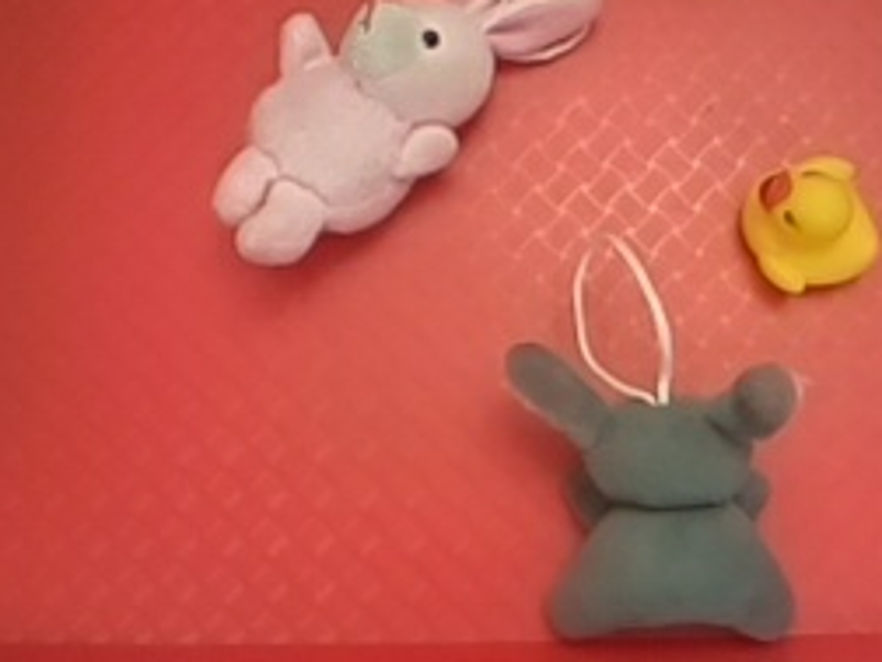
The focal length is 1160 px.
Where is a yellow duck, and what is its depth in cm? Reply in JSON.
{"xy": [806, 225], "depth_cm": 27.7}
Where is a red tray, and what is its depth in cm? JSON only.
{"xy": [47, 467], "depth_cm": 29.5}
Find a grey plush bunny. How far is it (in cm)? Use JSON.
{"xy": [666, 502], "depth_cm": 25.9}
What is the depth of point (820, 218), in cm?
27.6
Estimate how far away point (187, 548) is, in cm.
29.3
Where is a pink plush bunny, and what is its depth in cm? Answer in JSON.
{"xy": [376, 113], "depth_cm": 27.2}
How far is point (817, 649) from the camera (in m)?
0.282
